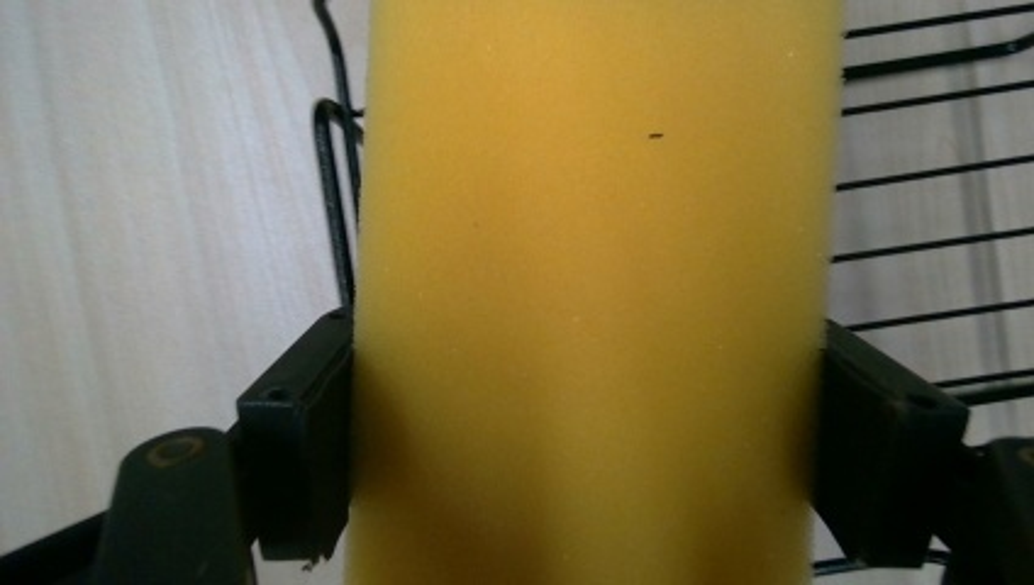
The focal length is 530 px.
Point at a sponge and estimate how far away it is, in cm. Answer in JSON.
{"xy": [593, 293], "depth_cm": 6.3}
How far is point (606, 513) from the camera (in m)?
0.065
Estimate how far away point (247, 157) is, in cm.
16.6
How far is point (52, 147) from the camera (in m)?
0.166
